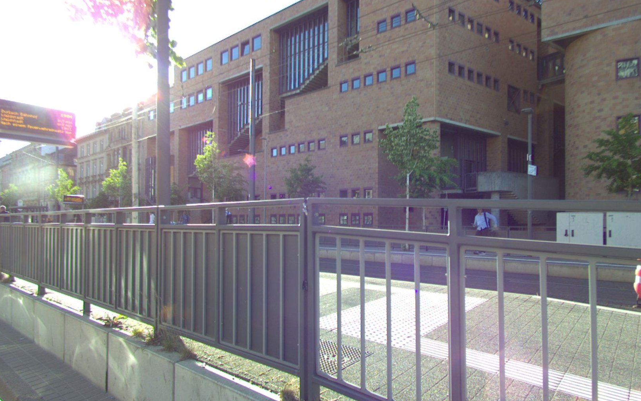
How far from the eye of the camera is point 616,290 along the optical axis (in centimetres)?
783

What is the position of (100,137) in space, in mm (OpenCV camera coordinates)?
(-36838, -10226, 65231)

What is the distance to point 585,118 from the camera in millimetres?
25495

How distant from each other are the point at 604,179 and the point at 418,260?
62.3 ft

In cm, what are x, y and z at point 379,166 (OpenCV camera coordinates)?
(456, -259, 3092)

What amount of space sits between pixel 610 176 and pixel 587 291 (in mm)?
16751

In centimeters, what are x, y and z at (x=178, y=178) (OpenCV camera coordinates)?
(-1793, -274, 4946)

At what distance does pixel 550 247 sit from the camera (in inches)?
496

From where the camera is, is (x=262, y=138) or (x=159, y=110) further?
(x=262, y=138)

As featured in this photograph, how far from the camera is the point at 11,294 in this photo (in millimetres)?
4830

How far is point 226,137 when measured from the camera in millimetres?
45141

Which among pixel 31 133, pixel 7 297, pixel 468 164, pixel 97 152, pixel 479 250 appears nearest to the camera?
pixel 7 297

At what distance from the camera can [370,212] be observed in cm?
3091

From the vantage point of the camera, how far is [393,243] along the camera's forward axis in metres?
15.9

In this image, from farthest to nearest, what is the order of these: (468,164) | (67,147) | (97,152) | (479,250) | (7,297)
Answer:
(97,152) → (468,164) → (479,250) → (67,147) → (7,297)

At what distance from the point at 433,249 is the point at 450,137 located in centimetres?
2291

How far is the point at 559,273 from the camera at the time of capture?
9.76 metres

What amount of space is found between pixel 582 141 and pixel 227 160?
3200 centimetres

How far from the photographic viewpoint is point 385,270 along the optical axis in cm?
1109

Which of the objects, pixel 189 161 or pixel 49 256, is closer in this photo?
pixel 49 256

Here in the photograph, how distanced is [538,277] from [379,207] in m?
21.0

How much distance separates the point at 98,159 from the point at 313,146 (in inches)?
1871
